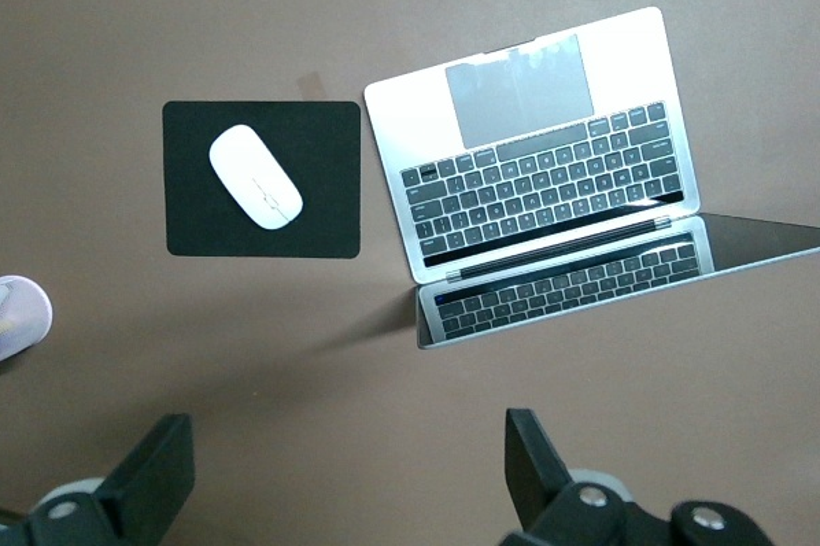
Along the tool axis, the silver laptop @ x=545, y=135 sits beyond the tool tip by 38.0 centimeters.
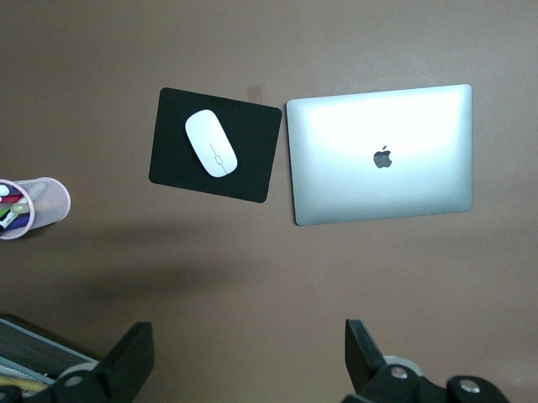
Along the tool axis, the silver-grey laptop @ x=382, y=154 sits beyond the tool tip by 38.9 centimeters.
